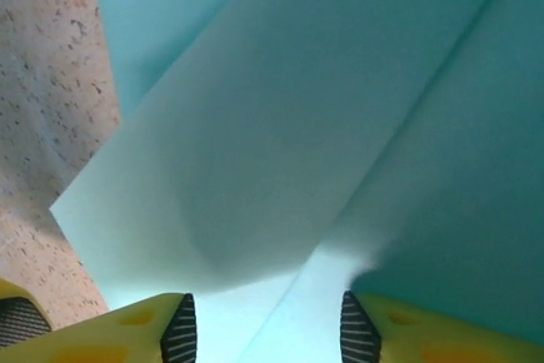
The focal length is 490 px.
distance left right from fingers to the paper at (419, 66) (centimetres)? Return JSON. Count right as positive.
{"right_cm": 1.9}
